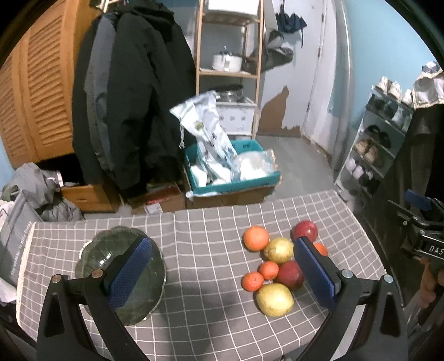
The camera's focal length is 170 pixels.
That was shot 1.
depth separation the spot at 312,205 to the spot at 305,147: 120.9 centimeters
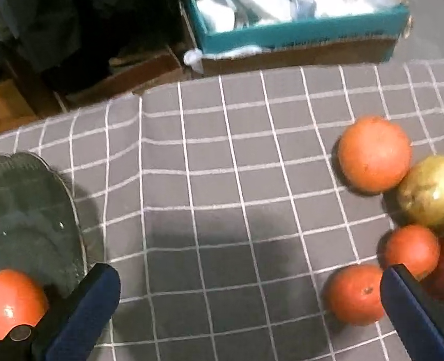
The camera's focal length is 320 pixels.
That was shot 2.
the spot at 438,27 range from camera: 94.5 centimeters
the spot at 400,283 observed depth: 8.6 centimeters
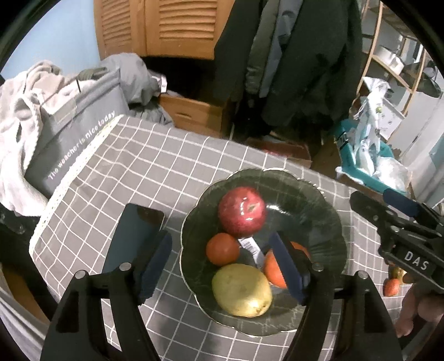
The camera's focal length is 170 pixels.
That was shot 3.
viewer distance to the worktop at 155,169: 30.5 centimeters
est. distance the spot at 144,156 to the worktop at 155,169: 4.4 centimeters
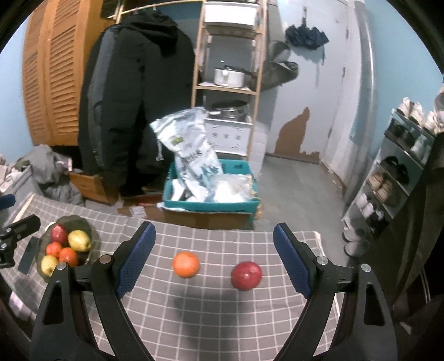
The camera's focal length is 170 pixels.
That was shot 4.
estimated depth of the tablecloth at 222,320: 28.3 centimeters
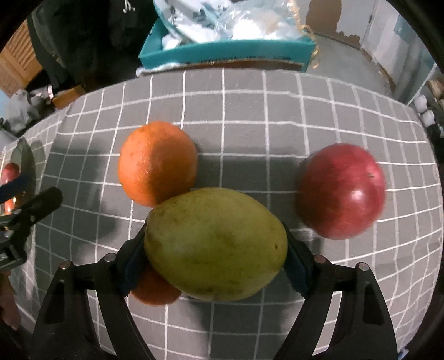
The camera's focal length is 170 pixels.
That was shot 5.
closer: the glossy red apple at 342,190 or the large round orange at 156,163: the glossy red apple
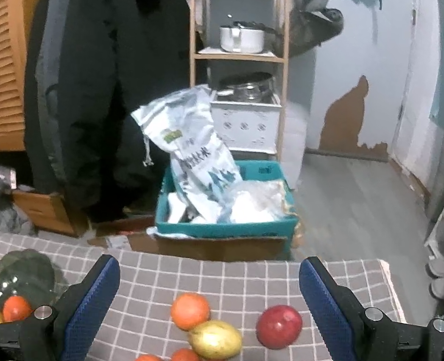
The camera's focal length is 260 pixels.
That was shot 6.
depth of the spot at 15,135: 74.5 centimeters
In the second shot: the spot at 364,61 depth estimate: 48.6 centimeters
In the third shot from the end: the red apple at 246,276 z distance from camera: 32.4 centimeters
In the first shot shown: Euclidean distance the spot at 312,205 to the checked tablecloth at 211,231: 34.7 centimeters
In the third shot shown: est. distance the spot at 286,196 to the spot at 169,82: 81.9 centimeters
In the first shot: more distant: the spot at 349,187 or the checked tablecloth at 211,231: the spot at 349,187
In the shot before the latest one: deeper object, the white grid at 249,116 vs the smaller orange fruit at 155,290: the white grid
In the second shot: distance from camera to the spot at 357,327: 20.3 centimeters
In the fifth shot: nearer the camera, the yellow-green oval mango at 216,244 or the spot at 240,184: the yellow-green oval mango at 216,244
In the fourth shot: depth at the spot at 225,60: 84.6 centimeters
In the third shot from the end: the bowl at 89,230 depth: 37.5 centimeters
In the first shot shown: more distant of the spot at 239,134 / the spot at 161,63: the spot at 239,134
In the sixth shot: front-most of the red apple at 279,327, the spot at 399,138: the red apple at 279,327
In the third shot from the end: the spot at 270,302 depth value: 31.4 centimeters
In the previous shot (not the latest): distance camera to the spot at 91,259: 13.1 centimeters
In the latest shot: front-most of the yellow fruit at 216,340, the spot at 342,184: the yellow fruit at 216,340
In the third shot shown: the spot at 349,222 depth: 25.3 centimeters
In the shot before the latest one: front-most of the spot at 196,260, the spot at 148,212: the spot at 196,260
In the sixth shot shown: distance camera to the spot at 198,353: 31.9 centimeters
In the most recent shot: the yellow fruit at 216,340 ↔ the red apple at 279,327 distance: 9.4 centimeters
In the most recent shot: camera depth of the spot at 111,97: 62.2 centimeters
